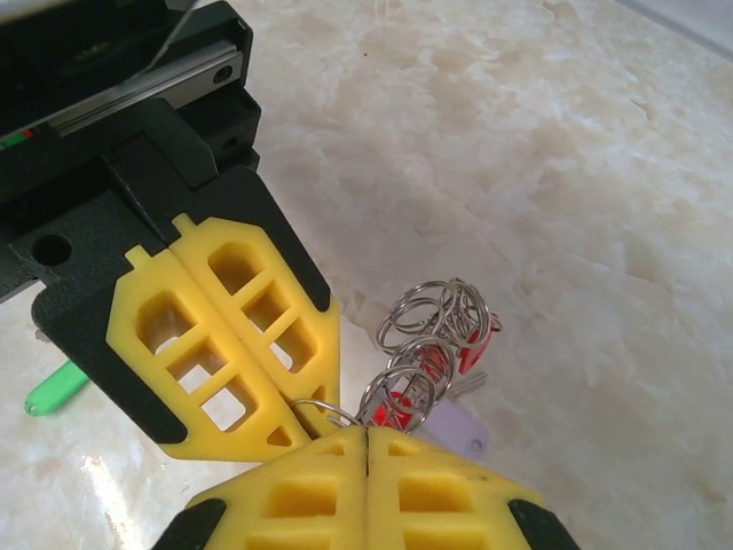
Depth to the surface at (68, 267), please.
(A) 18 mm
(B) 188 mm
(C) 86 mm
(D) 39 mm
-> C
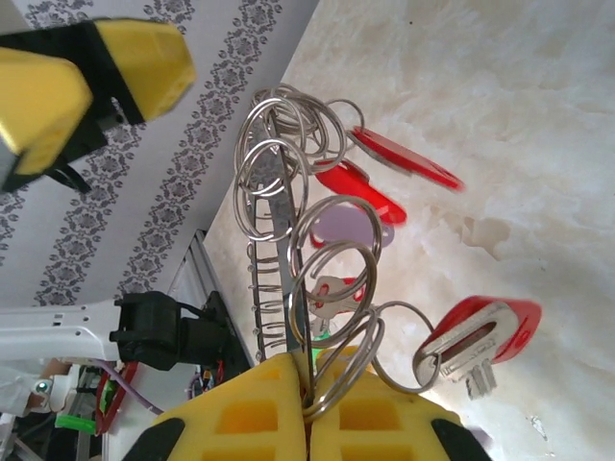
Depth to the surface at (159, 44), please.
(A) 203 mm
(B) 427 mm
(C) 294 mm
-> A
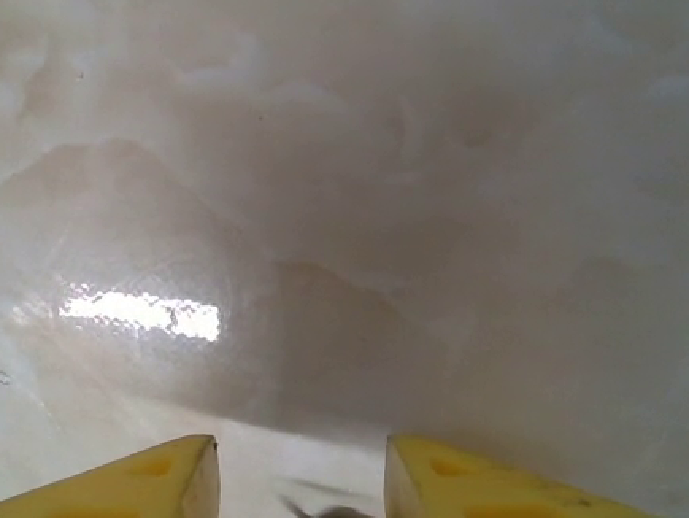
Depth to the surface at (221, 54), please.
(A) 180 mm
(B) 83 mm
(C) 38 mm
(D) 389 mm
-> B
